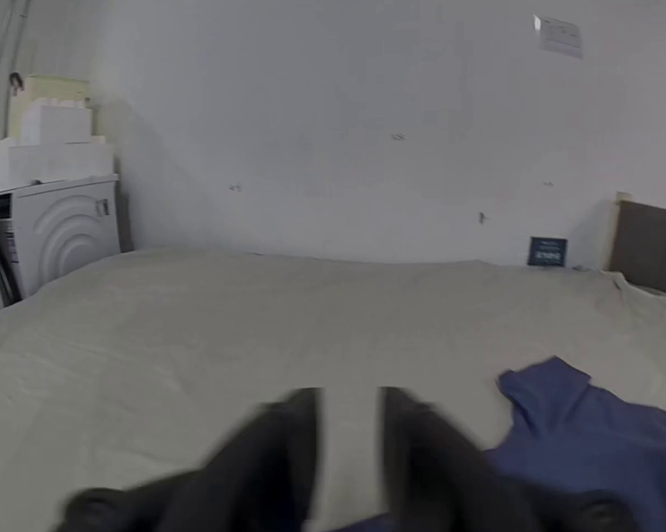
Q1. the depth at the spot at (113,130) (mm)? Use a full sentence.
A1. The depth of the spot at (113,130) is 1255 mm.

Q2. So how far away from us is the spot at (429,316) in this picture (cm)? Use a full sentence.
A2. The range from the camera to the spot at (429,316) is 69.1 cm.

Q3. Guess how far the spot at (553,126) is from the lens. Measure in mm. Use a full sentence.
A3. The spot at (553,126) appears at a camera distance of 935 mm.

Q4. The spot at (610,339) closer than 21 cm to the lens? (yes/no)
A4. No

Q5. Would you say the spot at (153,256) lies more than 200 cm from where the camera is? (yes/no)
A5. No

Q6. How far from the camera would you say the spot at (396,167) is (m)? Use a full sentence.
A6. The range from the camera to the spot at (396,167) is 1.100 m.

